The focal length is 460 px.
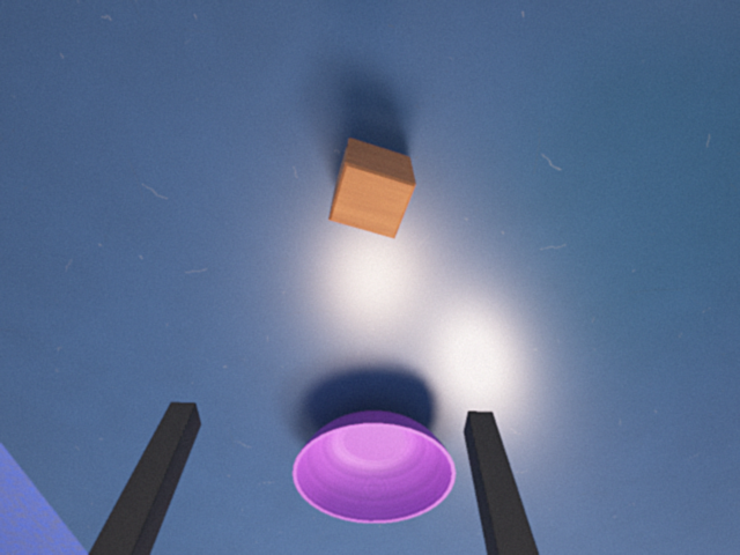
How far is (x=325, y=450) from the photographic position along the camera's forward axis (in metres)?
0.449

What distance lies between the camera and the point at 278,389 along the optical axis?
0.419 metres

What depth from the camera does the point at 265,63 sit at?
10.74 inches

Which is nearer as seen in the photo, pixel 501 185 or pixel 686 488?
pixel 501 185

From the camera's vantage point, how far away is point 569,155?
0.989 feet

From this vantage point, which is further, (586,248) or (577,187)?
(586,248)

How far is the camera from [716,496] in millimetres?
503

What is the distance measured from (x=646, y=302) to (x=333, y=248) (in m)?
0.251

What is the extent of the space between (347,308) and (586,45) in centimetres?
23.8

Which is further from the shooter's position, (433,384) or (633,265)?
(433,384)

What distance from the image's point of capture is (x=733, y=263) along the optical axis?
344 mm

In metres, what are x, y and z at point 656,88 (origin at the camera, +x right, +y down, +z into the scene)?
(0.174, -0.115, 0.279)

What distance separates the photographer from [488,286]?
0.357m

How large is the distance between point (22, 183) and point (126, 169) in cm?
7.5

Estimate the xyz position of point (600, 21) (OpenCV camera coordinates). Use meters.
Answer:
(0.131, -0.145, 0.260)

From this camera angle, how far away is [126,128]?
29.4 cm

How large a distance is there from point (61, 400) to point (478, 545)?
48.8cm
